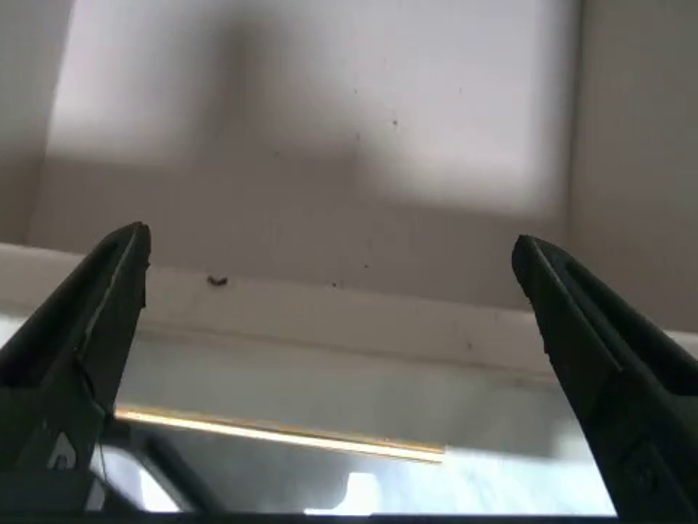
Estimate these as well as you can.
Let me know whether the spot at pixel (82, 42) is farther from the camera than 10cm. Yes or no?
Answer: Yes
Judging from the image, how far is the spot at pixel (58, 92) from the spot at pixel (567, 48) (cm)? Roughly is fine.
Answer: Roughly 31cm
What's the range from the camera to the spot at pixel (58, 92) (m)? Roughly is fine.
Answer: Roughly 0.27m
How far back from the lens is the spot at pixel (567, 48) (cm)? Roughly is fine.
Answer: Roughly 31cm
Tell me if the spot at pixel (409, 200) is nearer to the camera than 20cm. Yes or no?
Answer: No
